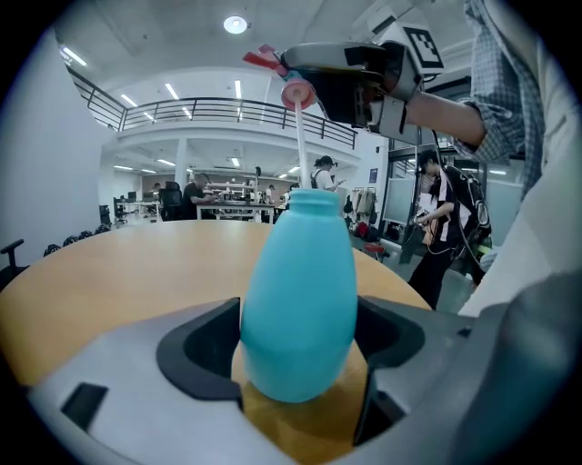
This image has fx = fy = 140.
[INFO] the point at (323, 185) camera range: 164.4 cm
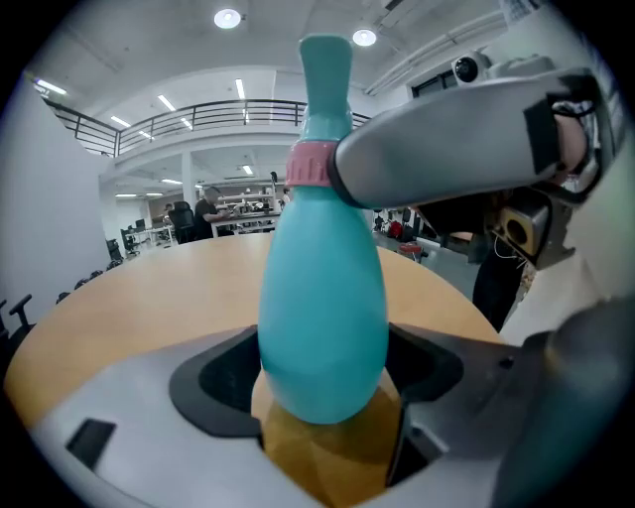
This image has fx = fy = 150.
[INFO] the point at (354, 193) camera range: 5.3 cm
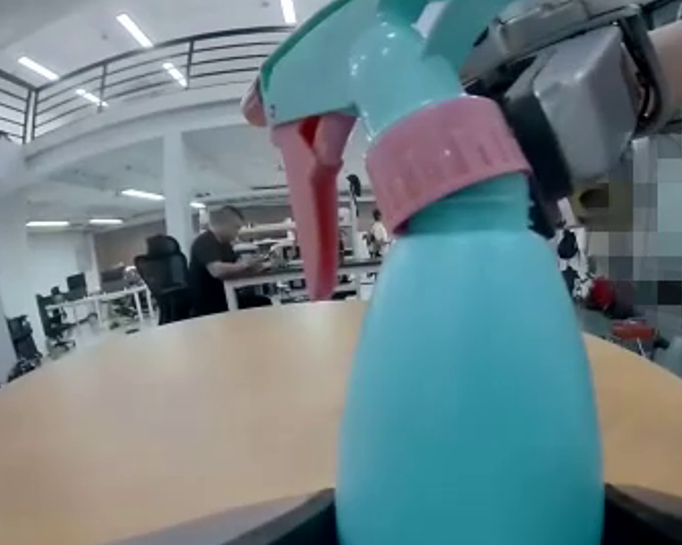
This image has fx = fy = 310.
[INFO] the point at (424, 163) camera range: 6.0 cm
